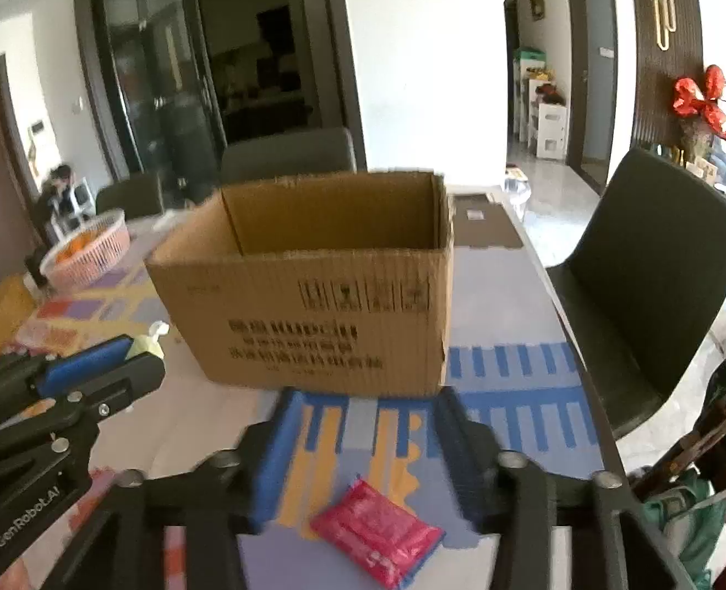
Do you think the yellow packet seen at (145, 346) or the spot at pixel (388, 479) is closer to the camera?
the yellow packet seen at (145, 346)

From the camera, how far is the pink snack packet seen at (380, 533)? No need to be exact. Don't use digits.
eighteen centimetres

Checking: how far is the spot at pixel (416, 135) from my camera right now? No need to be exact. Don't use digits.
one hundred twenty-eight centimetres

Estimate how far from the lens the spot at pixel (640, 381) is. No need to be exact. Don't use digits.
forty-seven centimetres

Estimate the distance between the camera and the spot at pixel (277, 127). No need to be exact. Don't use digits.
three hundred thirteen centimetres

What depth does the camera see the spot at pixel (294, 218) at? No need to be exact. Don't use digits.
thirty-four centimetres

